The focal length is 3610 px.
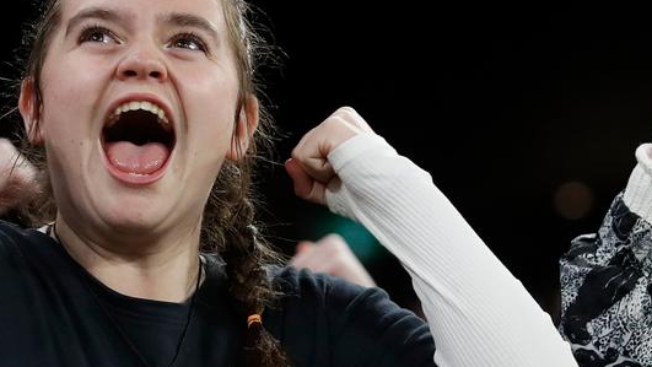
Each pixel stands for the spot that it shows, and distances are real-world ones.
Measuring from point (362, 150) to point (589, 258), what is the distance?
34cm

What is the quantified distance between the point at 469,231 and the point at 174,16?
0.41 meters

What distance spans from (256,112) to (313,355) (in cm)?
39

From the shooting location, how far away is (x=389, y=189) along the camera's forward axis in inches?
160

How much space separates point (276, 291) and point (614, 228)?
1.34 feet

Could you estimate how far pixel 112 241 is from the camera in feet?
13.1

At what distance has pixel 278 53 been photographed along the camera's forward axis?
16.2ft

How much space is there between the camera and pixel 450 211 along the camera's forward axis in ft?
13.3

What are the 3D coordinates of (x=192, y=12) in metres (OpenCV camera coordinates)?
(-0.15, -0.19, 4.10)

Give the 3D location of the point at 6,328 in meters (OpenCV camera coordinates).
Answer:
(-0.33, 0.15, 3.74)

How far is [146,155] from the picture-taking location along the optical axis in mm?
4011

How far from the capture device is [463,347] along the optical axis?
153 inches

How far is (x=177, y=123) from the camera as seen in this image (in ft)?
13.1

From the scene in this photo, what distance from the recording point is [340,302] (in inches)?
169

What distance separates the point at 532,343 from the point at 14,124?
39.1 inches

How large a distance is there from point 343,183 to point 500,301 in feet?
1.09

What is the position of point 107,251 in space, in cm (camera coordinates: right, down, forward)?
(-24, 8, 403)

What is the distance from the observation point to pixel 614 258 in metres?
4.24
